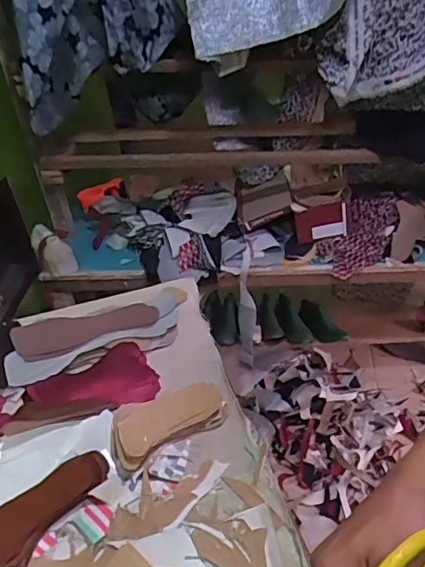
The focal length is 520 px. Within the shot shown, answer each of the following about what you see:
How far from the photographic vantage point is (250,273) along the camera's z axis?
1349 mm

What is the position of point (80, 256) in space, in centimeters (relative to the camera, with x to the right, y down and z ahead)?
(-33.9, -6.5, 139.4)

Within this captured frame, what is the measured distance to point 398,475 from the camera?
0.387m

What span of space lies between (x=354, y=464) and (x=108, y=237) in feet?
3.280

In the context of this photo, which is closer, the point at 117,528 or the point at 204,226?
the point at 117,528

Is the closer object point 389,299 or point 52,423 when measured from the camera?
point 52,423

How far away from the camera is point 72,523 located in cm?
70.8

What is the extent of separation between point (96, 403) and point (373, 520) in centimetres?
56.3

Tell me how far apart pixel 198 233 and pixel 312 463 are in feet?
2.666

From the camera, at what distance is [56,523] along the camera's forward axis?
0.704 meters

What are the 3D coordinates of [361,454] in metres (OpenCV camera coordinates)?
(0.463, 0.534, 1.564)

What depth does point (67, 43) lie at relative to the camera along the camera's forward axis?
42.41 inches

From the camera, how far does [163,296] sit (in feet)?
3.393

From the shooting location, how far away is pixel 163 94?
4.311ft

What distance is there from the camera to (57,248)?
135.0 centimetres

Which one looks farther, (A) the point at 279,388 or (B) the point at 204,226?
(A) the point at 279,388

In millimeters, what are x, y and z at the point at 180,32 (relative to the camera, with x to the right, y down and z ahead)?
(-62, -510, 1128)

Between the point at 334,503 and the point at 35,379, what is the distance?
3.277 feet

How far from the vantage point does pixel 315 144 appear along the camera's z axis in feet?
4.677

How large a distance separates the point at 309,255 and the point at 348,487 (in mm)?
721

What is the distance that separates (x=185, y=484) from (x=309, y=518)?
864mm

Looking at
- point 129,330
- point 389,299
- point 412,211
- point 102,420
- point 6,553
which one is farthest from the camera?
point 389,299

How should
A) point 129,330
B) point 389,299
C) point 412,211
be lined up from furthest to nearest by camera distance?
point 389,299 → point 412,211 → point 129,330
